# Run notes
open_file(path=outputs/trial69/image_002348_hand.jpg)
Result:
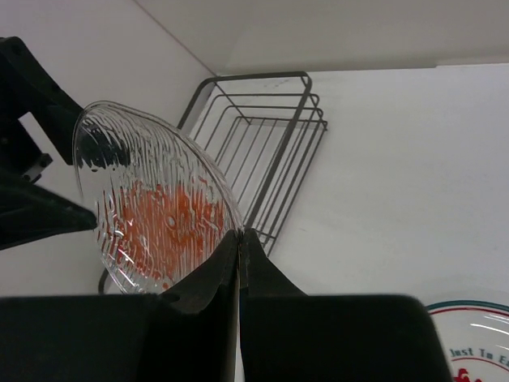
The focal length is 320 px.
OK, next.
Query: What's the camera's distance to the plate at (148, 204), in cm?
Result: 18.6
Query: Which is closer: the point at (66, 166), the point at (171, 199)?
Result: point at (171, 199)
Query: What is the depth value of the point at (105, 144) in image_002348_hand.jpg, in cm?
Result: 19.2
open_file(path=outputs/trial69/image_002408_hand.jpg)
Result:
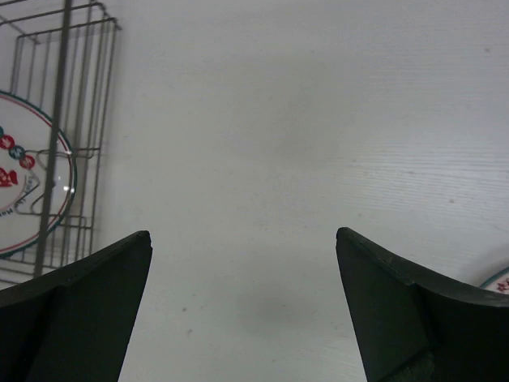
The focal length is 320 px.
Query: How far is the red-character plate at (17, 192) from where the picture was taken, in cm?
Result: 44.2
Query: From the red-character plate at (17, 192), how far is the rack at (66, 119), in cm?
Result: 13.1
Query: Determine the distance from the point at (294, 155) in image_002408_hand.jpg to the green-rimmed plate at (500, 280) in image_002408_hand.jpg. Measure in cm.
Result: 22.9
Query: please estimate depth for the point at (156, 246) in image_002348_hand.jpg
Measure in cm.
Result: 18.7
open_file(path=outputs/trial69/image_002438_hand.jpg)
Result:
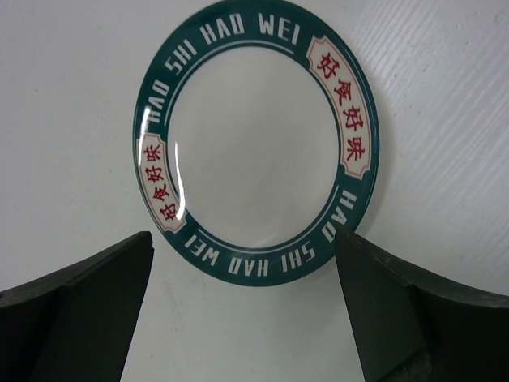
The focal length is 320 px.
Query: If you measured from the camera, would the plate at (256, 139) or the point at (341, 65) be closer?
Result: point at (341, 65)
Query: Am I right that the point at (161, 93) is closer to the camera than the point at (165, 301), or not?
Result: yes
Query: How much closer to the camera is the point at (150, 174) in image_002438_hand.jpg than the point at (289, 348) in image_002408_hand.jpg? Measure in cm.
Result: 7.4
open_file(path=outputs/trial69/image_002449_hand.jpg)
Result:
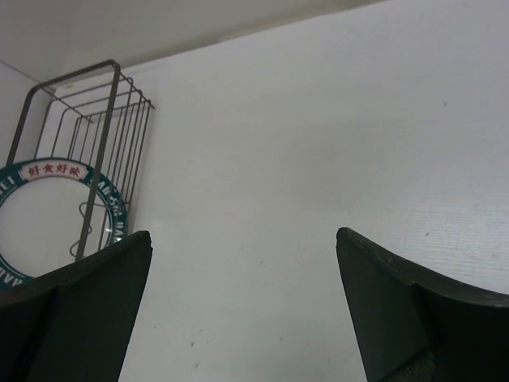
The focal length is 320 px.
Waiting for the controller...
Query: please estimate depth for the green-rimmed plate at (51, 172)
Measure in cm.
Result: 46.4
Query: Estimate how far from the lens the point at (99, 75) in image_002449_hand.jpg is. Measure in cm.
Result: 71.2
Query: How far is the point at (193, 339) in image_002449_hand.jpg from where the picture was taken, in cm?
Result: 42.8
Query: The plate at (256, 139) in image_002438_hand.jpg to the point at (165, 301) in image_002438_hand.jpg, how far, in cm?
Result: 18.8
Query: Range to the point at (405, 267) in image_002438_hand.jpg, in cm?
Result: 9.3
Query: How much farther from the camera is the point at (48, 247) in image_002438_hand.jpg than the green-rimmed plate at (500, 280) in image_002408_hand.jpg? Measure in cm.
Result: 12.6
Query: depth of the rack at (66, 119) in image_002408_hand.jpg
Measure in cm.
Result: 49.6
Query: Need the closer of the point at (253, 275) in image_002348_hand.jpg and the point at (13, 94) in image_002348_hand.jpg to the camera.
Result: point at (253, 275) in image_002348_hand.jpg
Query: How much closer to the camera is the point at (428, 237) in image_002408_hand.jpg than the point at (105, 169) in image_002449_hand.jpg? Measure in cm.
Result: 29.3
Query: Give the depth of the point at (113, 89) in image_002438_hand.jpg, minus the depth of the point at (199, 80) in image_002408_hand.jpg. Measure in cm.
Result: -11.6
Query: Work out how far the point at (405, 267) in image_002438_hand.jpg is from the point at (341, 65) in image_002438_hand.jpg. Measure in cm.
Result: 14.3
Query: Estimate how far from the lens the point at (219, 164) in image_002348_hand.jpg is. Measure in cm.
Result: 62.6
